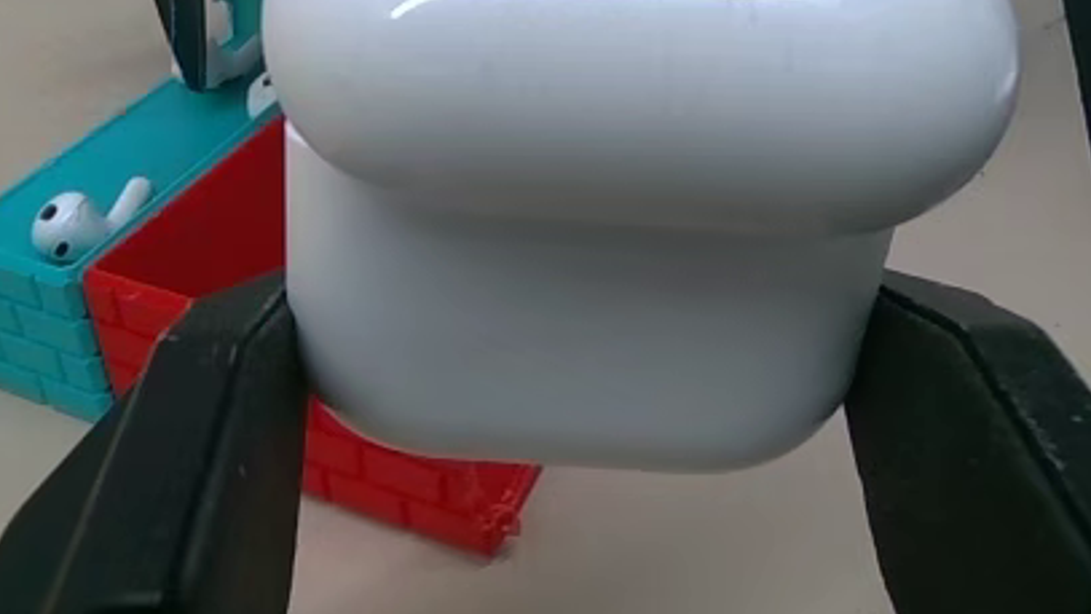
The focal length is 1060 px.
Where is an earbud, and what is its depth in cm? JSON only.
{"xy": [73, 229], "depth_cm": 21.3}
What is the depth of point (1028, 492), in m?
0.07
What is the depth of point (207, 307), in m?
0.09
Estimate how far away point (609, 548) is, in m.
0.16
